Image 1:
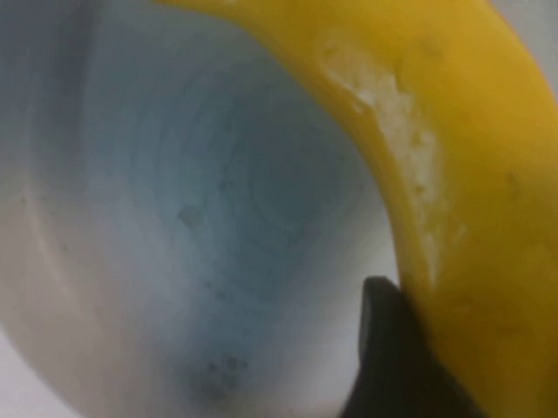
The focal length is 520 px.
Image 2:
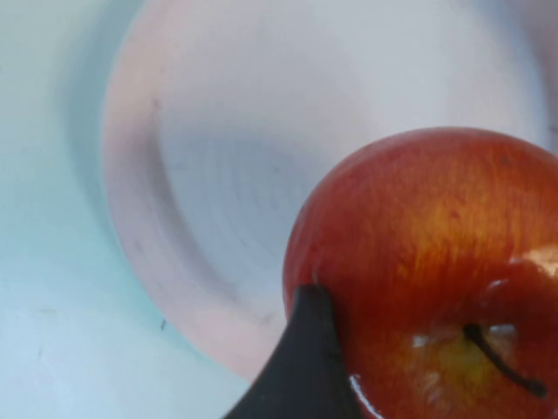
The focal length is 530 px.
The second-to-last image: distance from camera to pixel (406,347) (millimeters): 84
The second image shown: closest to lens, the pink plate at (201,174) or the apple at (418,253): apple
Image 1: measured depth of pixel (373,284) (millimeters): 113
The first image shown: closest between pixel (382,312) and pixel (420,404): pixel (420,404)
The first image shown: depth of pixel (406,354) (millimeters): 82
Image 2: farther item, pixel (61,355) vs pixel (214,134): pixel (61,355)
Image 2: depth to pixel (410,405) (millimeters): 105
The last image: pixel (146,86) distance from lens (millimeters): 202
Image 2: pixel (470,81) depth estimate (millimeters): 192
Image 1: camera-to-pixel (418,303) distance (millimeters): 97
